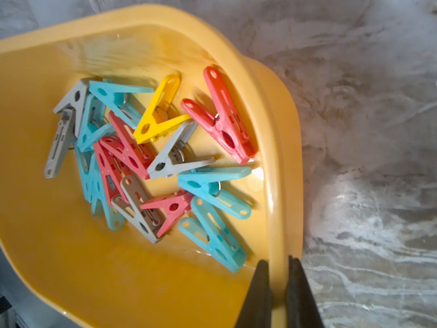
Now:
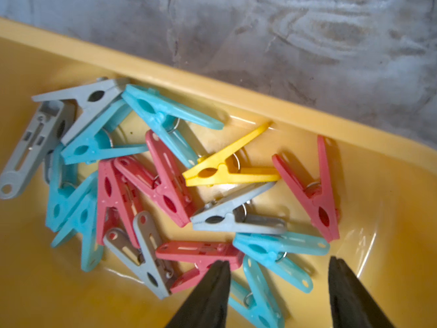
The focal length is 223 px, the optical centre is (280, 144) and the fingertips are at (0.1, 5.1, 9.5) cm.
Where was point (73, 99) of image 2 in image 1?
[69, 104]
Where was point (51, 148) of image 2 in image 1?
[72, 143]
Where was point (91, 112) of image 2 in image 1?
[79, 109]
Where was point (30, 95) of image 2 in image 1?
[51, 109]
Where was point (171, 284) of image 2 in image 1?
[157, 230]
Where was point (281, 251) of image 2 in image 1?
[211, 183]
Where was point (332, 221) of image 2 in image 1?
[235, 141]
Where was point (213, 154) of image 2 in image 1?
[144, 112]
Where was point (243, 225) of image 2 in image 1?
[179, 165]
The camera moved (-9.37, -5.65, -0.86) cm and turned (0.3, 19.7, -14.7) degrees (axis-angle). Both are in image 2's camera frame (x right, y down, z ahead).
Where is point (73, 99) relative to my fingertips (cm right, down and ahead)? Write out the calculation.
Same point in image 1: (69, 104)
Lens distortion: small
Corrected for the turn = (69, 104) rotated by (-0.3, -19.7, 14.7) degrees = (-123, -13)
Shift in x = -123 - 73 = -196 px
Pixels from centre = -123 - 280 = -403 px
Depth = (focal length × move right - pixels from centre × move ahead) / shift = (223 × (-9.37) - (-403) × (-0.86)) / (-196) = (-2089.51 - 346.58) / (-196) = -2436.09 / (-196) = 12.4 cm
Right of the camera ≈ -11.5 cm
Down from the camera ≈ -2.3 cm
From the fingertips = (right, down, depth) - fingertips = (-11.5, -2.3, 12.4) - (0.1, 5.1, 9.5) = (-11.6, -7.4, 2.9) cm
Between the fingers? no
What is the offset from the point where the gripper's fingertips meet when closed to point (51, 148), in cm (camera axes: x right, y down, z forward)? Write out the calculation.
Same point in image 1: (72, 143)
Lens distortion: small
Corrected for the turn = (72, 143) rotated by (-0.3, -19.7, 14.7) degrees = (-137, 47)
Shift in x = -137 - 51 = -188 px
Pixels from centre = -137 - 280 = -417 px
Depth = (focal length × move right - pixels from centre × move ahead) / shift = (223 × (-9.37) - (-417) × (-0.86)) / (-188) = (-2089.51 - 358.62) / (-188) = -2448.13 / (-188) = 13.0 cm
Right of the camera = (x - centre x) × depth / focal length = (51 - 280) × 13.0 / 223 = -13.3 cm
Down from the camera = (y - centre y) × depth / focal length = (148 - 144) × 13.0 / 223 = 0.2 cm
From the fingertips = (right, down, depth) - fingertips = (-13.3, 0.2, 13.0) - (0.1, 5.1, 9.5) = (-13.4, -4.9, 3.5) cm
Between the fingers? no
